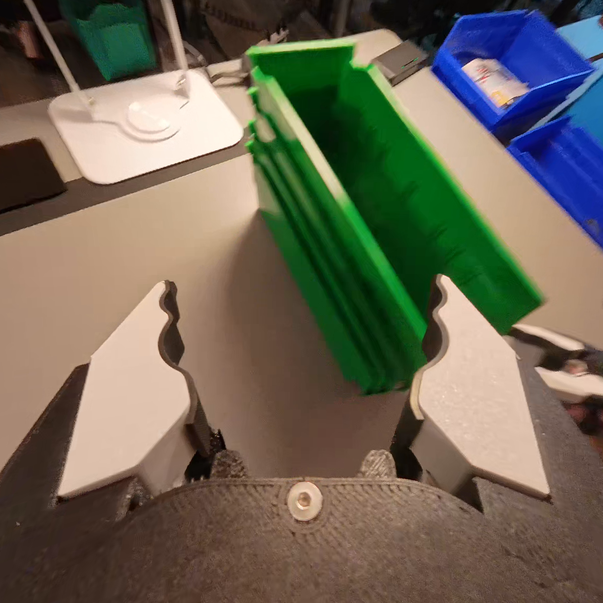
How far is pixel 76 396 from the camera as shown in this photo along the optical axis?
0.07m

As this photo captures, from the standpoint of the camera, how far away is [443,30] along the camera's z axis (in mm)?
2026

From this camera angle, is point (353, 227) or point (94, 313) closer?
point (353, 227)

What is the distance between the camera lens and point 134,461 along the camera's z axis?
60 mm

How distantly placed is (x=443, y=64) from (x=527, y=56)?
27.8 centimetres

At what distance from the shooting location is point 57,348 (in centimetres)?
30.9

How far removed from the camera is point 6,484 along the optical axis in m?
0.06

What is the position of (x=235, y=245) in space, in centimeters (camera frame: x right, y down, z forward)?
(-8.7, -7.4, 38.9)

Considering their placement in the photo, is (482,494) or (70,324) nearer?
(482,494)

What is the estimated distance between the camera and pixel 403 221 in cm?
28.7

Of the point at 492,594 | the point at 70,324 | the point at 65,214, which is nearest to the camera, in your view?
the point at 492,594

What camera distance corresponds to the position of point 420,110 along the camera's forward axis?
55.8 centimetres

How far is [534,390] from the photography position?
0.243 feet

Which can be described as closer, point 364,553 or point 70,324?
point 364,553

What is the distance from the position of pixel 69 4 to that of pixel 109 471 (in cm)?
213.4

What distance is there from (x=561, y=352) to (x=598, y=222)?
0.55m

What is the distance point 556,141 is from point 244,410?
0.86 m

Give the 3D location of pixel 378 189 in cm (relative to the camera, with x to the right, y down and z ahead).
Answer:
(7.9, -11.5, 30.2)

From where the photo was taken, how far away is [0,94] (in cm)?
140.1

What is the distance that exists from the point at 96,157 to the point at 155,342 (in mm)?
430

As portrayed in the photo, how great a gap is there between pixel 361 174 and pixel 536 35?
79.6 cm

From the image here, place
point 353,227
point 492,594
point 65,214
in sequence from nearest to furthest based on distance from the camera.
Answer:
point 492,594 → point 353,227 → point 65,214

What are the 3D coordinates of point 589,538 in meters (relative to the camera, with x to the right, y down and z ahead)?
(0.048, 0.040, 0.048)
